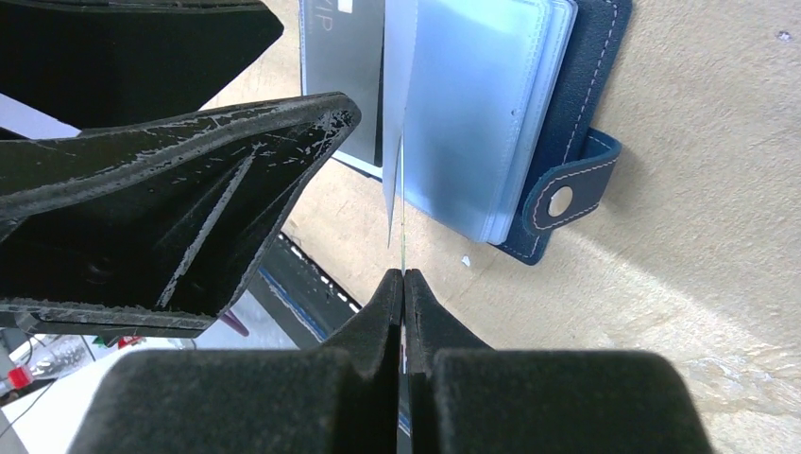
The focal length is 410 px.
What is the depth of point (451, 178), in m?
0.176
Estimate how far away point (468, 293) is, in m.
0.214
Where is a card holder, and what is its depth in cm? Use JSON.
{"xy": [576, 169], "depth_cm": 11.6}
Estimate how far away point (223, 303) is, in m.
0.127
